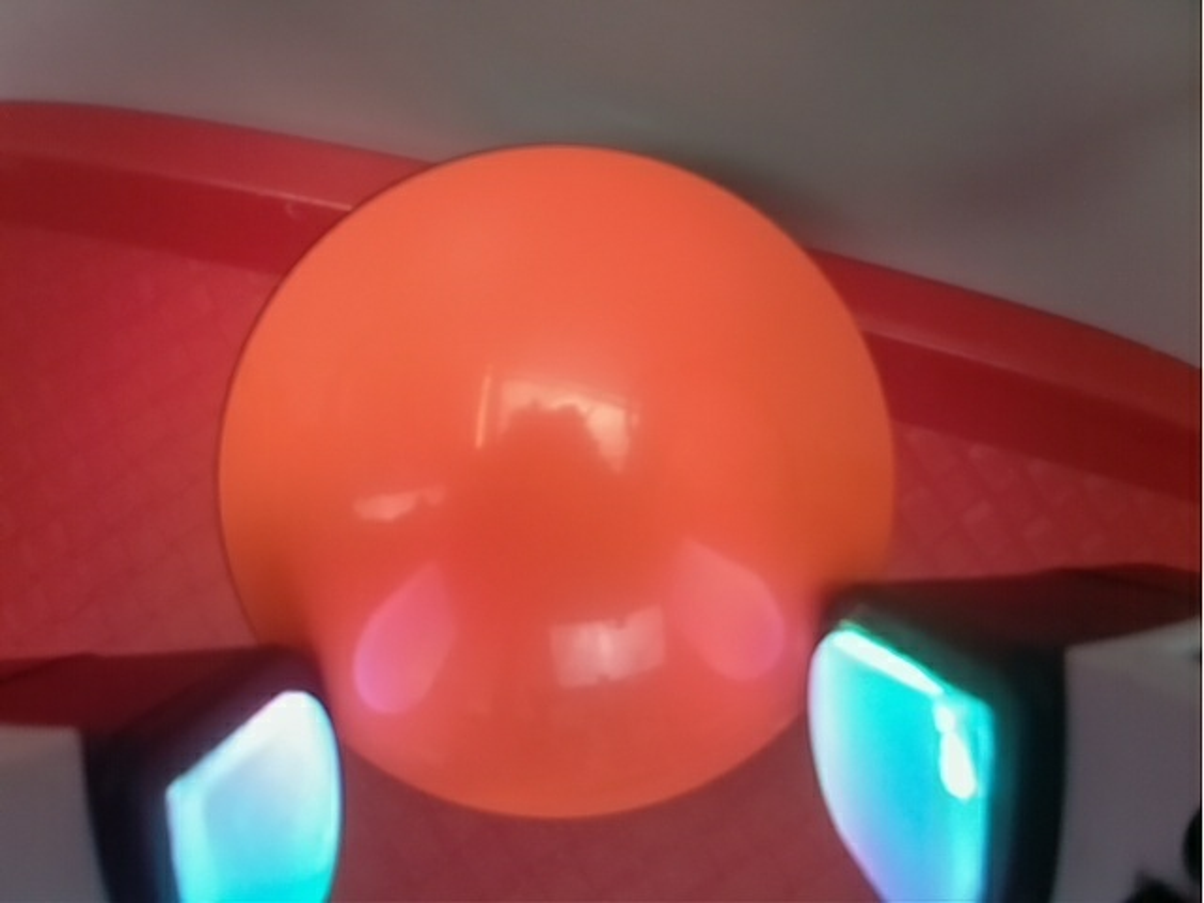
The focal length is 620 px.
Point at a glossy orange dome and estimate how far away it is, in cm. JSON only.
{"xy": [554, 469], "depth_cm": 6.0}
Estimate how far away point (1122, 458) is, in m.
0.104
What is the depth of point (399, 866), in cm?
9.4
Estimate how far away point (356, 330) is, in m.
0.061
